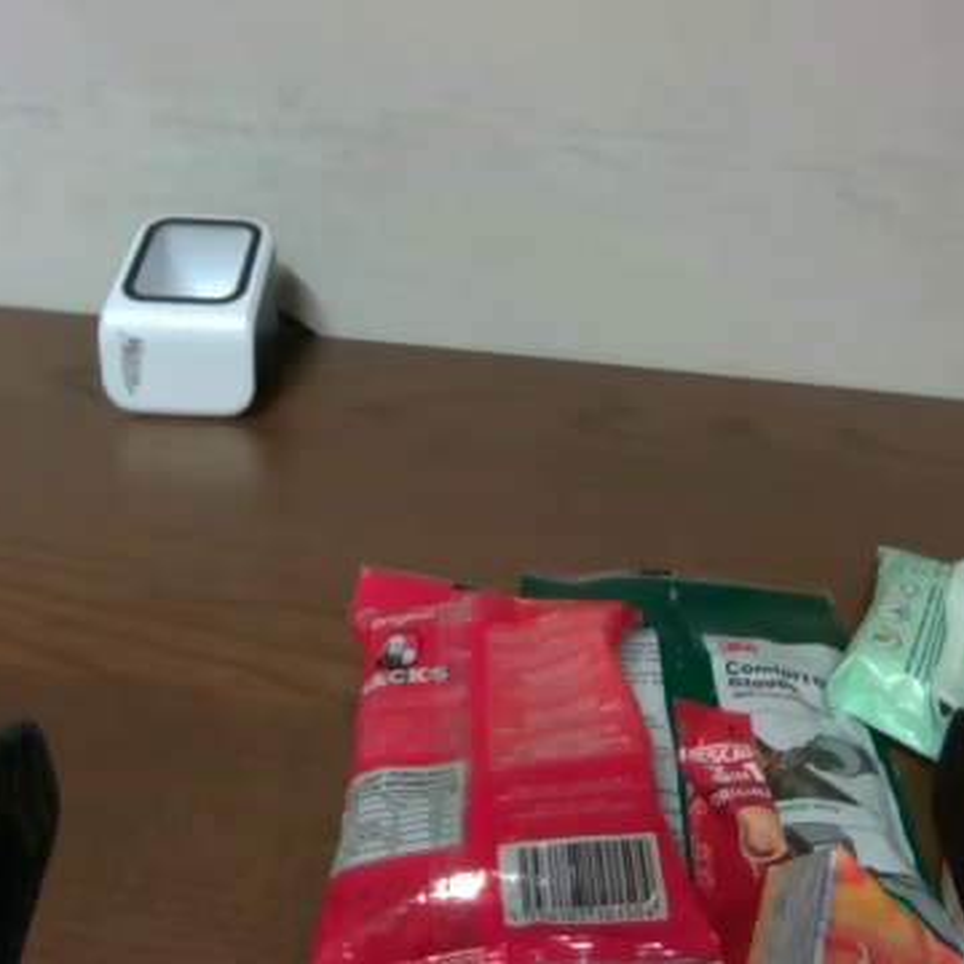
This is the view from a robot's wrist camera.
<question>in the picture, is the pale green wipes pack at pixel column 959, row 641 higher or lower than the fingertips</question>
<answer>higher</answer>
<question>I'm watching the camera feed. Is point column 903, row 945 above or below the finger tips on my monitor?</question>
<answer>below</answer>
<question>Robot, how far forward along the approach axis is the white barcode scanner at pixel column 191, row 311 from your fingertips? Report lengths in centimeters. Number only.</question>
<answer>41.0</answer>
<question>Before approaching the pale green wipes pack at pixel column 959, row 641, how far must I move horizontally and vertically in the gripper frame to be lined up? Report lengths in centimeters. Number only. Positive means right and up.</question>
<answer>18.4, -12.7</answer>
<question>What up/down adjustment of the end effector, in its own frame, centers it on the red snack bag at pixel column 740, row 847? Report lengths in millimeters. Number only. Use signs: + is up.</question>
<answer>-137</answer>
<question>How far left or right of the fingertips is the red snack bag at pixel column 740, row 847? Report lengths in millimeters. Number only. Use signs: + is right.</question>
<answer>76</answer>
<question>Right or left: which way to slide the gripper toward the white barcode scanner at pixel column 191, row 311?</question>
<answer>left</answer>
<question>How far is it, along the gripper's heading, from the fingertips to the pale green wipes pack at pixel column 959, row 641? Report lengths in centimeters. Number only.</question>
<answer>21.0</answer>
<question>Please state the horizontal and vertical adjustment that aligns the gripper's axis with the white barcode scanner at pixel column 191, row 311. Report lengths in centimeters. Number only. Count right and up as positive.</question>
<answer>-16.8, -4.6</answer>
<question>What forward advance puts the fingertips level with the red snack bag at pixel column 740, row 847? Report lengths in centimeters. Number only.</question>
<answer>11.8</answer>
